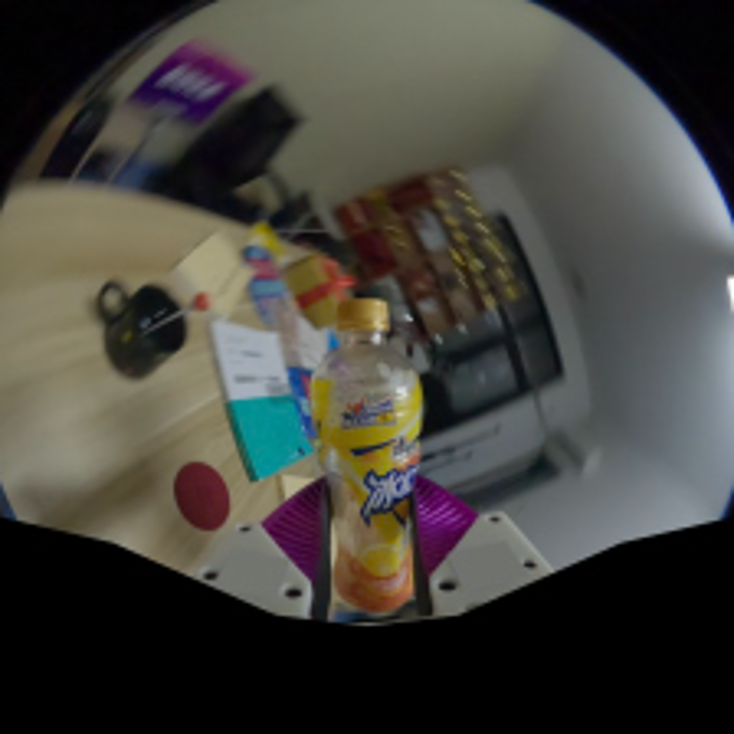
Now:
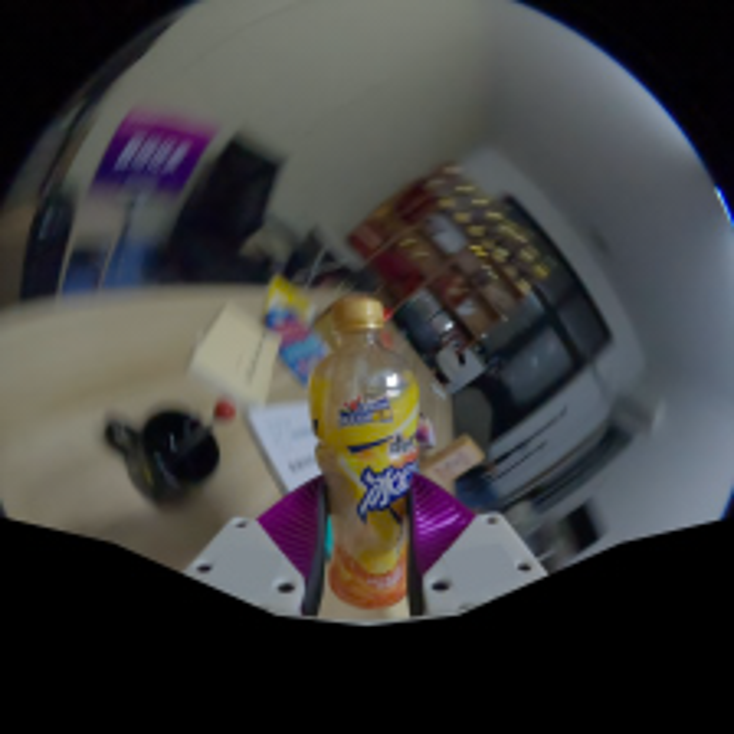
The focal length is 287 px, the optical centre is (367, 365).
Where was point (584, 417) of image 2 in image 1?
[516, 440]
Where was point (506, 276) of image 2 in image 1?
[475, 288]
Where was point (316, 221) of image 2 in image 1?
[311, 185]
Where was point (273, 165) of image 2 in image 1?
[292, 122]
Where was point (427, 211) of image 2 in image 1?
[419, 206]
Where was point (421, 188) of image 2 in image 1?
[421, 182]
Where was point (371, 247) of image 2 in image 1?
[356, 223]
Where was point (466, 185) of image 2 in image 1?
[466, 193]
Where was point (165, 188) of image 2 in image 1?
[190, 116]
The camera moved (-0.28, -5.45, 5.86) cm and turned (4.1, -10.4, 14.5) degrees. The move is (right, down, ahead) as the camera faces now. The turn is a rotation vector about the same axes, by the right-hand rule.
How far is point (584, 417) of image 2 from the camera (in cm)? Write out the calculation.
Same point in image 1: (516, 440)
Lens distortion: too large to triangulate
Depth ≈ 300.7 cm
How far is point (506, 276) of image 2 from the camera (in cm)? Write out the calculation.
Same point in image 1: (475, 288)
Lens distortion: too large to triangulate
Depth ≈ 282.3 cm
